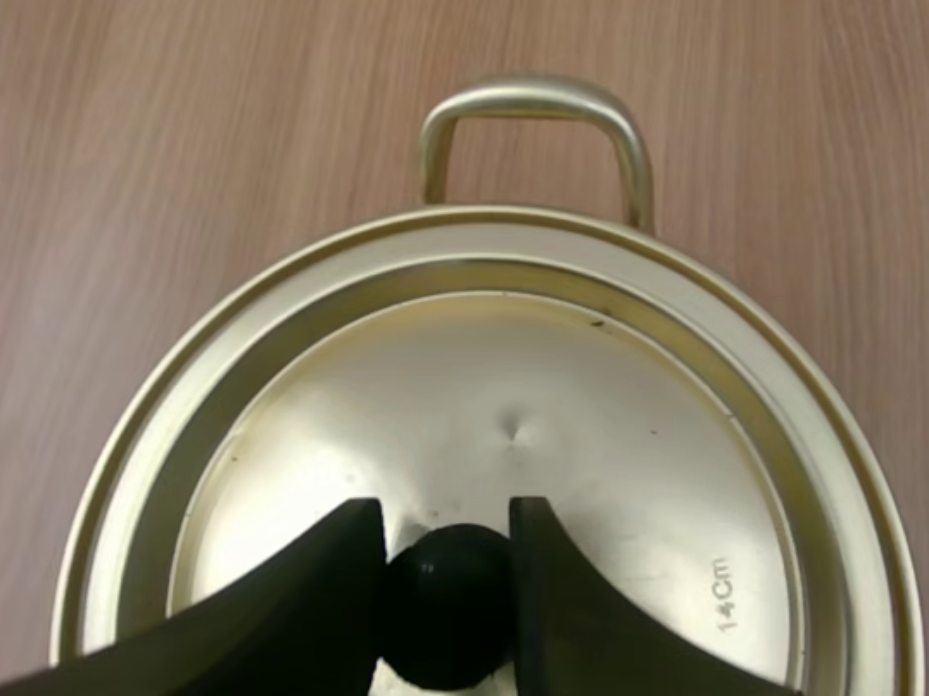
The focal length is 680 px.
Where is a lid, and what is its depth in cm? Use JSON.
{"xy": [441, 361], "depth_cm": 14.8}
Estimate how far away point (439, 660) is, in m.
0.112
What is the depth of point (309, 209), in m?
0.237
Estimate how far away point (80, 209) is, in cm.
24.6
